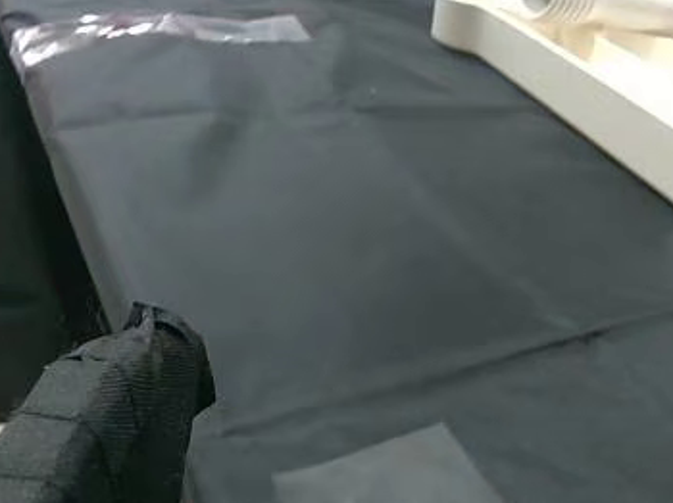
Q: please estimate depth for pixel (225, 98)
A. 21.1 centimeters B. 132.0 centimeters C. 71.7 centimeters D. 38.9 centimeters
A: D. 38.9 centimeters
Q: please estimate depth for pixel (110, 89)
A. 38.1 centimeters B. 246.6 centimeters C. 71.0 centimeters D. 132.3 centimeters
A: A. 38.1 centimeters
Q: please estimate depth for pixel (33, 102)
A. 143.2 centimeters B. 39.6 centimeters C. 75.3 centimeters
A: B. 39.6 centimeters
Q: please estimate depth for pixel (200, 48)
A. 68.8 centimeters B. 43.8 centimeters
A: B. 43.8 centimeters
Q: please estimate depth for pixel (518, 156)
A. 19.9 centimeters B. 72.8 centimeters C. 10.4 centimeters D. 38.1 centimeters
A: D. 38.1 centimeters
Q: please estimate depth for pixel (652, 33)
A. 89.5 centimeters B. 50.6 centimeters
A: B. 50.6 centimeters
